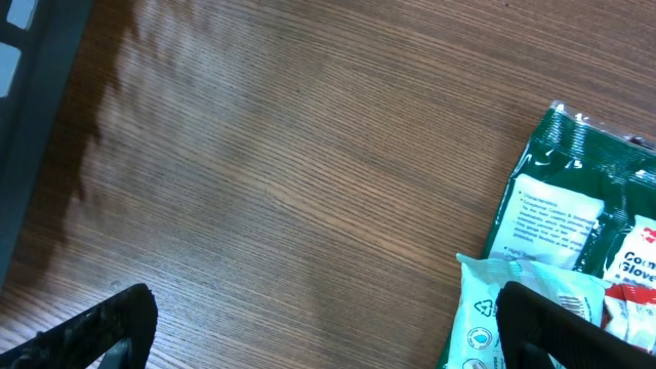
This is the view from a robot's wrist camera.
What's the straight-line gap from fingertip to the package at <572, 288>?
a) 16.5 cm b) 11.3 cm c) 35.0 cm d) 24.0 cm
a

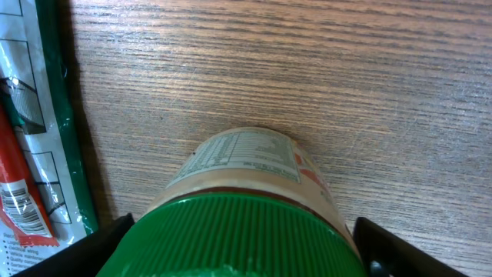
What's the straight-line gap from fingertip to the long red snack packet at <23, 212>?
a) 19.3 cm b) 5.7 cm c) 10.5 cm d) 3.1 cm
c

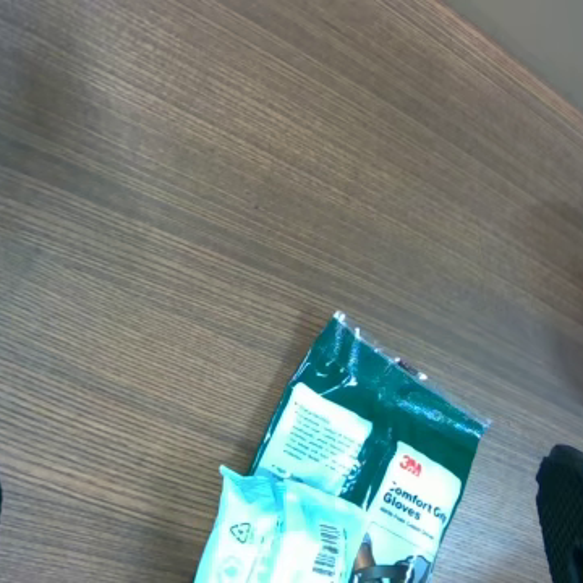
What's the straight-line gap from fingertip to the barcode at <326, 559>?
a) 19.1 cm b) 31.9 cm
a

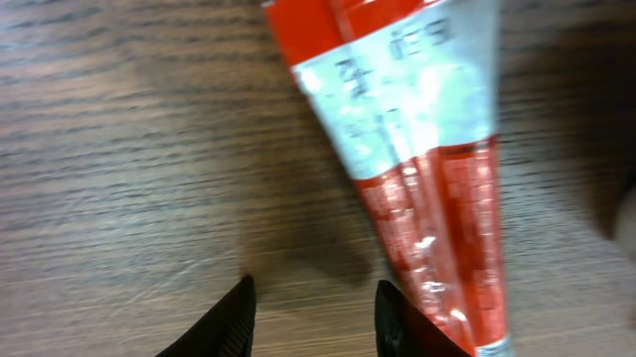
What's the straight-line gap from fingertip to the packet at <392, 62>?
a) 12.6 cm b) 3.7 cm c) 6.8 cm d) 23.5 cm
c

